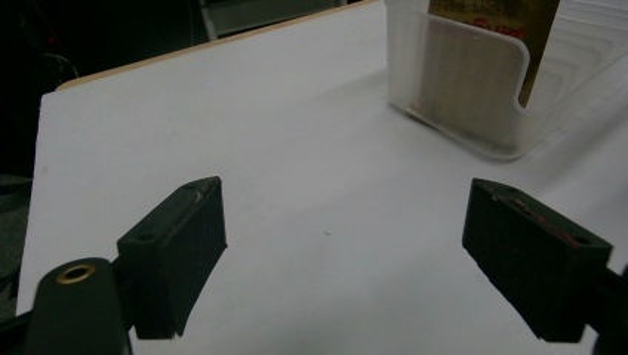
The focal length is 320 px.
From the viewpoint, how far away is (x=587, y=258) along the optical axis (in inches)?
2.47

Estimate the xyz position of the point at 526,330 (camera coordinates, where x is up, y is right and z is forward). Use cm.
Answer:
(-7.7, 10.7, 16.0)

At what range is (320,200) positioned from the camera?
0.762 feet

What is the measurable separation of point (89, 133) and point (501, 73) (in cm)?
35.7

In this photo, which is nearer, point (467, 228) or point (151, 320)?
point (151, 320)

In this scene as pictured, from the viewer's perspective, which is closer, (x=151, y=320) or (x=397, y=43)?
(x=151, y=320)

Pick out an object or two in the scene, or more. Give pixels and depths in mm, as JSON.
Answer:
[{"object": "packet", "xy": [541, 42], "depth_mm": 214}]

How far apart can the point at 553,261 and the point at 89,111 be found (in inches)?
16.12

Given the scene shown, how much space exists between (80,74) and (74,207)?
1.783 meters

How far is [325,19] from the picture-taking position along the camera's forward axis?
0.482 metres

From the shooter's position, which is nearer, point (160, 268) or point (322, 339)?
point (160, 268)

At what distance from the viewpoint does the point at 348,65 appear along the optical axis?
374 millimetres

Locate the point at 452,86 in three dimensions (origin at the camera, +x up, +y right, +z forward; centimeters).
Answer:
(6.9, 10.4, 24.2)

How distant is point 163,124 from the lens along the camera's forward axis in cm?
31.5

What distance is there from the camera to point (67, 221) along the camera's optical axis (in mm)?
233

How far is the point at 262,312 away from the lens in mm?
177

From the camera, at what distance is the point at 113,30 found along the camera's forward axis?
1452 mm

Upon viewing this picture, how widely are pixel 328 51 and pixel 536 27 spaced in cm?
24.3
